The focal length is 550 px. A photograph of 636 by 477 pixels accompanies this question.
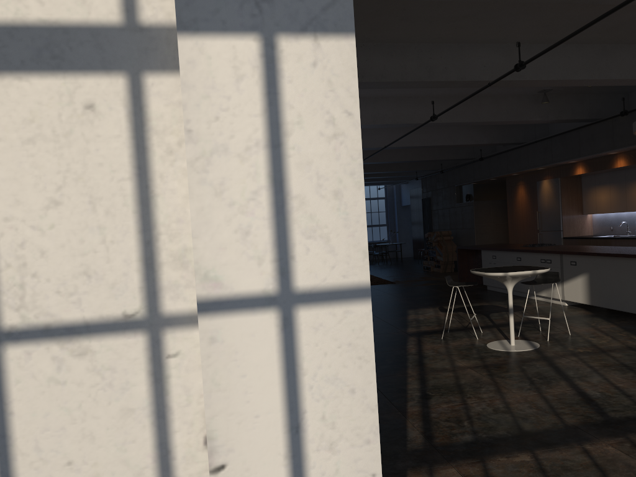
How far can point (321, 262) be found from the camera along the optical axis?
1.29m

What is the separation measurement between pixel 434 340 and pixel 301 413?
6.25m

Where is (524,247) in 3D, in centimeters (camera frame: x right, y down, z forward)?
(369, -6, 1109)

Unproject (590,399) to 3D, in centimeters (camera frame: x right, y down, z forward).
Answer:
(210, 125, 462)

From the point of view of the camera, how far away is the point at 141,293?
1338 mm

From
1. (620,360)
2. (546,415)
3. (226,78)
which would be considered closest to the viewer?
(226,78)

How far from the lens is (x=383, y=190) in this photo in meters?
27.0

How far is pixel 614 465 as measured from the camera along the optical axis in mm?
3394

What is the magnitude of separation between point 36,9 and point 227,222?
67 cm

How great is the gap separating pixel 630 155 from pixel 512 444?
867 cm

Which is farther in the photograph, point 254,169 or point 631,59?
point 631,59

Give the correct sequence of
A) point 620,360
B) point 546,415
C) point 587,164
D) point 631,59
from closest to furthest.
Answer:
1. point 546,415
2. point 620,360
3. point 631,59
4. point 587,164

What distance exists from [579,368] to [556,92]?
7015mm

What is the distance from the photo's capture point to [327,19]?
128 cm

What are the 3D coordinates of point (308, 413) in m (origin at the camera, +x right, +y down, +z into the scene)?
(-0.08, 0.38, 1.29)

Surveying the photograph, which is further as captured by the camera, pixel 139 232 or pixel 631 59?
pixel 631 59

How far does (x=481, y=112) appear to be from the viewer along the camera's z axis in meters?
10.6

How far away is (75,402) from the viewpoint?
4.31 ft

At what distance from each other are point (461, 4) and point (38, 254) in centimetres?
590

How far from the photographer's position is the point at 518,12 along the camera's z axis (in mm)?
6462

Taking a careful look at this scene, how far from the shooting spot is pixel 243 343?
1257mm

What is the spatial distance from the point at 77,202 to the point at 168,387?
1.63ft

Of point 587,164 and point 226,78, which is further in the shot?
point 587,164
